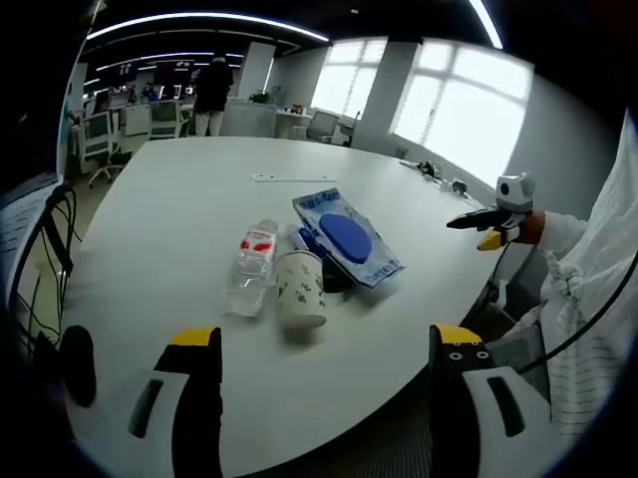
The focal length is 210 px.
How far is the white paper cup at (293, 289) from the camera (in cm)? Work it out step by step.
Actual span ≈ 5.3 cm
Edge pixels: (277, 291), (323, 288)
Apparent span = √((323 - 277)² + (291 - 288)²) = 46 px
Distance = focal length × actual span / apparent span = 210 × 5.3 / 46 = 24.2 cm
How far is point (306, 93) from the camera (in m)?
4.206
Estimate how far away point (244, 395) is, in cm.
15.8
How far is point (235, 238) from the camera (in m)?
0.349
